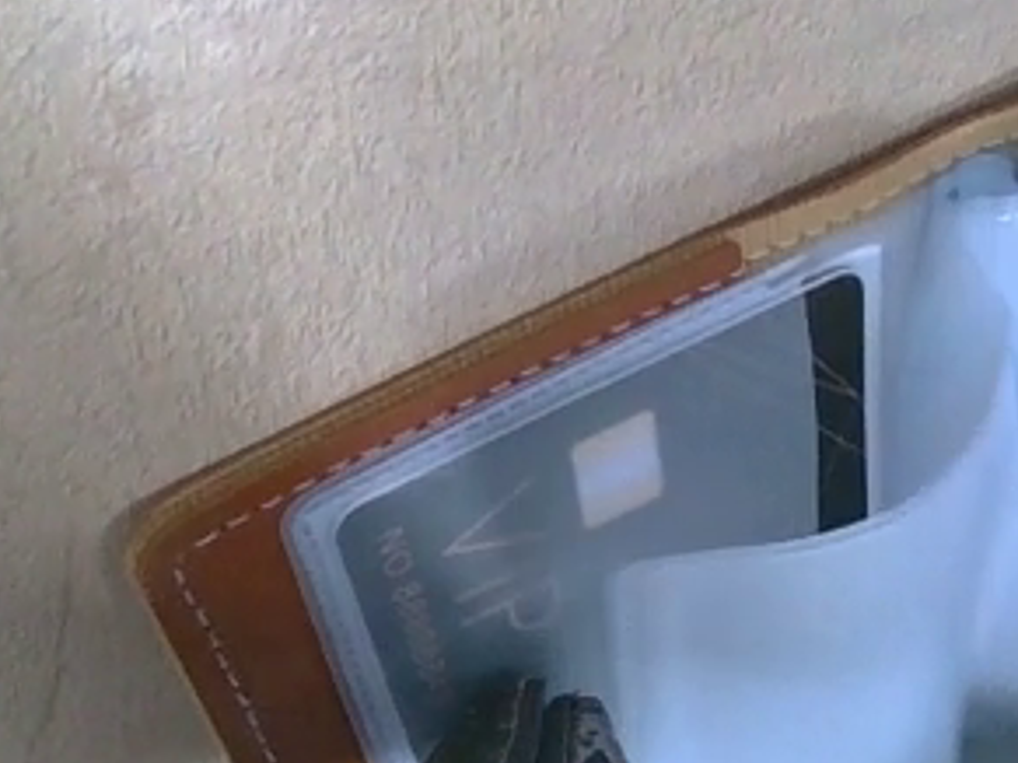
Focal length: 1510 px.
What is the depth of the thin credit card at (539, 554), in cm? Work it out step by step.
Real span ≈ 5.4 cm
Opposite edges: (364, 643), (861, 394)
Span in pixels = √((861 − 364)² + (643 − 394)²) = 556 px
Distance = focal length × real span ÷ span in pixels = 1510 × 5.4 ÷ 556 = 14.7 cm
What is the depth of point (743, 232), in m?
0.13
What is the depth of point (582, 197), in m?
0.12
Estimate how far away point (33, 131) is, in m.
0.09
